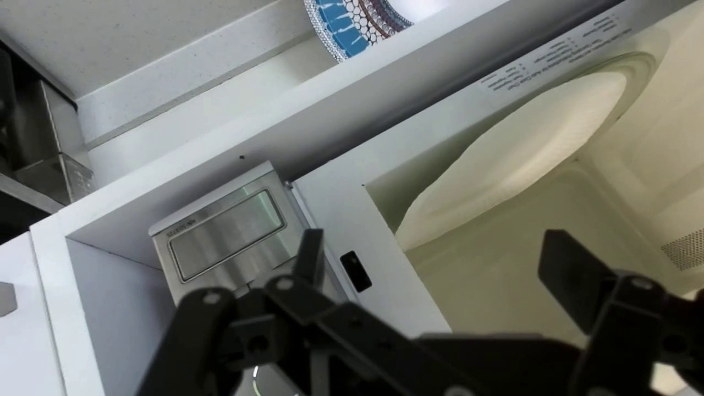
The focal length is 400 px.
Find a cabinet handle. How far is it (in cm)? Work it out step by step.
Location: (8, 298)
Edge pixels: (8, 283), (8, 313)
Apparent size = 313 - 283 = 30 px
Actual size: about 1.7 cm
Distance = focal length * actual size / apparent size = 400 * 1.7 / 30 = 22.7 cm
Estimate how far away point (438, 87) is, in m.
0.32
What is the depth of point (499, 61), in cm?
32.9
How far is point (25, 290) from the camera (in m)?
0.24
